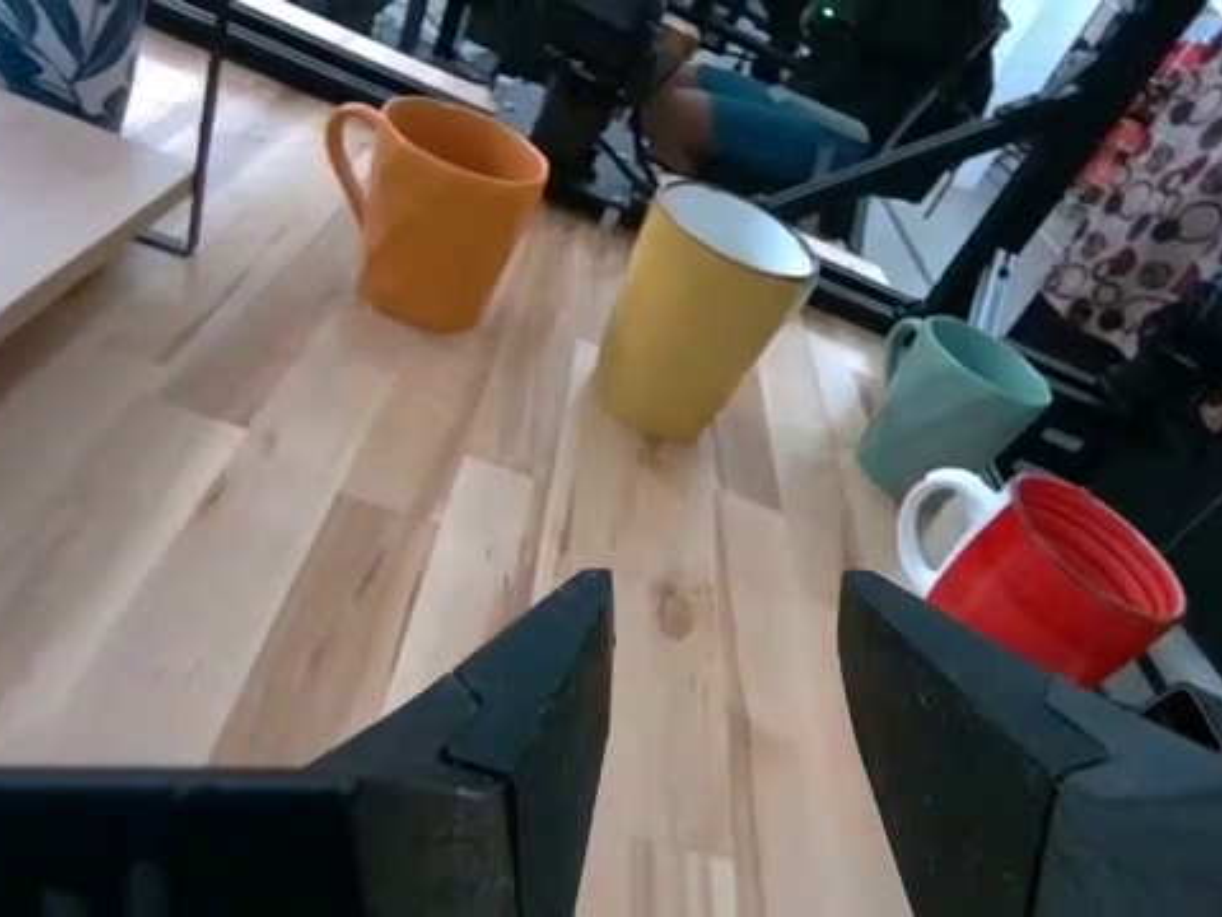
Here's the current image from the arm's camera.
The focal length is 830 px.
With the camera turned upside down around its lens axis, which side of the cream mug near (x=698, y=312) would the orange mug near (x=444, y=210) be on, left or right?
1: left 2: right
2
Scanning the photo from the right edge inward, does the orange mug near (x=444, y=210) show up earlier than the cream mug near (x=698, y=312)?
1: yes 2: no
2
